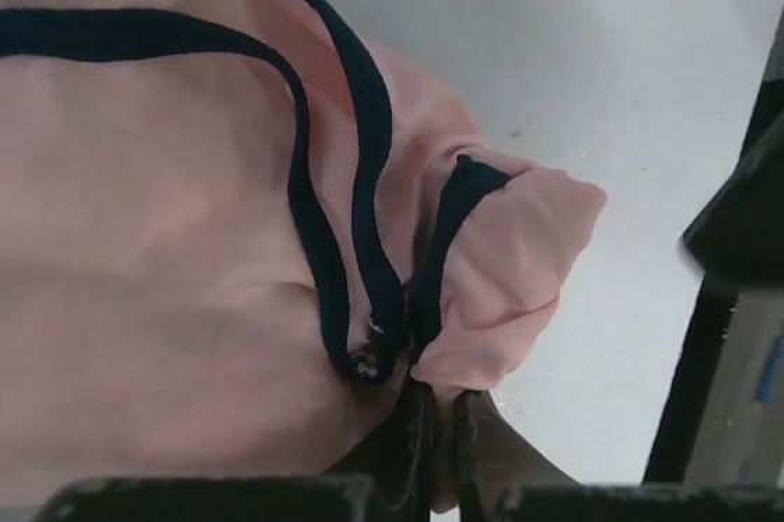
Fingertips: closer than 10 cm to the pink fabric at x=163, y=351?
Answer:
Yes.
